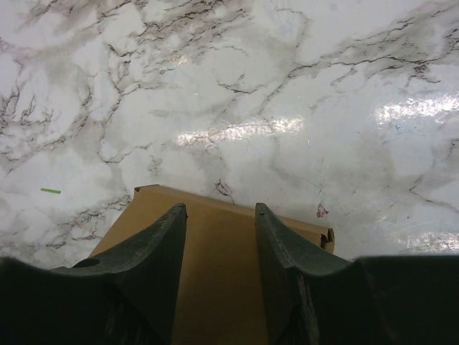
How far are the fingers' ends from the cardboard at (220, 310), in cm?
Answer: roughly 5 centimeters
